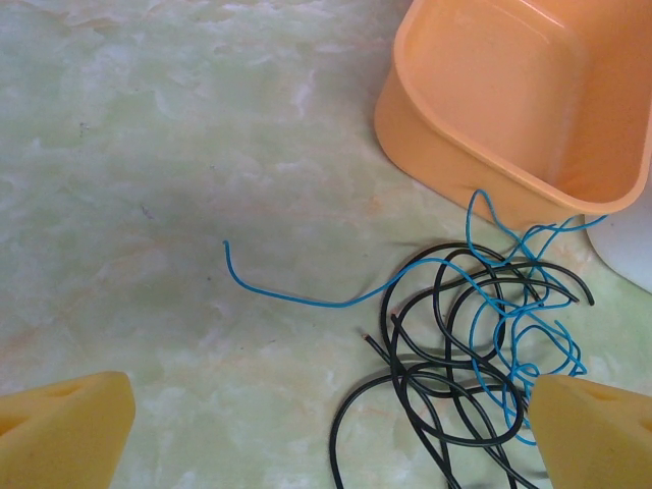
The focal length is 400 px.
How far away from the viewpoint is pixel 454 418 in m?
0.221

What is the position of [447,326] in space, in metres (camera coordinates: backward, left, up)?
(-0.234, -0.071, -0.048)

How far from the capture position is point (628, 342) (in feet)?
0.874

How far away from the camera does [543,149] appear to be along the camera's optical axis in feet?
0.978

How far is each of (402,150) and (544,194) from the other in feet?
0.268

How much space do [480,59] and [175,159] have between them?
0.800 feet

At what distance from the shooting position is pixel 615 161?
0.247 meters

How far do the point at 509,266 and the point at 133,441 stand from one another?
231 mm

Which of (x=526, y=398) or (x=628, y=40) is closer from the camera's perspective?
(x=526, y=398)

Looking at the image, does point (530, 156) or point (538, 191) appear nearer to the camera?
point (538, 191)

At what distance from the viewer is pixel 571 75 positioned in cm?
33.2

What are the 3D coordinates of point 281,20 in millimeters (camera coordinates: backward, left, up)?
(-280, 31, 157)

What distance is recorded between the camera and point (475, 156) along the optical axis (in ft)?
0.668

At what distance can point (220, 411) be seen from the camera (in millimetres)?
194

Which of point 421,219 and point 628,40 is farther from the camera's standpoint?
point 628,40

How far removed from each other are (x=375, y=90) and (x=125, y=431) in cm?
25.6

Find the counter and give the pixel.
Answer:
(153, 132)

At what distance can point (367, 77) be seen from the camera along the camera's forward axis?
28.2 cm
